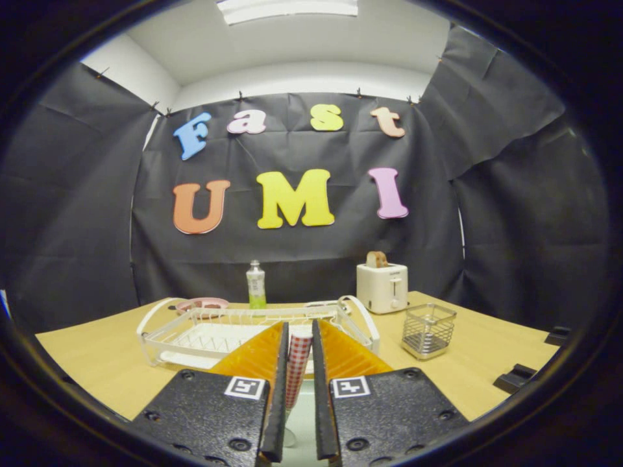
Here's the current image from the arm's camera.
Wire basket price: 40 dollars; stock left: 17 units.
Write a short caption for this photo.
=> Robot gripper at a table beneath colorful letters
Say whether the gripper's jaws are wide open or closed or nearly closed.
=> Closed or nearly closed
Give the depth of the white toaster at column 381, row 287 relative to the camera.
=> 23.2 inches
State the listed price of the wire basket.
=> 40 dollars
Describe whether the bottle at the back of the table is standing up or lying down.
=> The bottle is standing upright.
Distance of the surface at column 243, row 163 relative to the surface at column 466, row 215?
=> 47.1 inches
